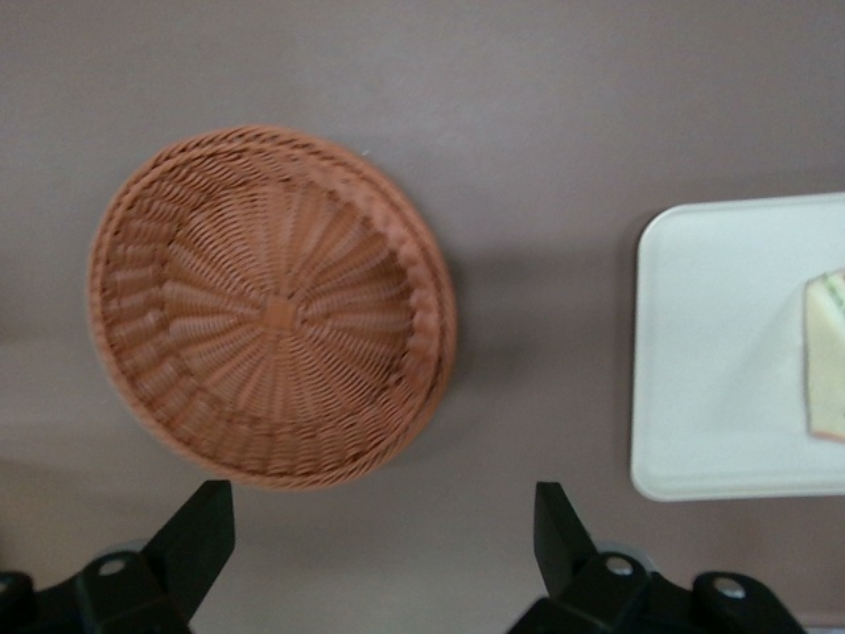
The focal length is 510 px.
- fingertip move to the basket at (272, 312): Left 118 millimeters, then up 16 millimeters, then forward 284 millimeters
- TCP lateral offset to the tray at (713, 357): Right 262 millimeters
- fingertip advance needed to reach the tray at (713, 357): 275 millimeters
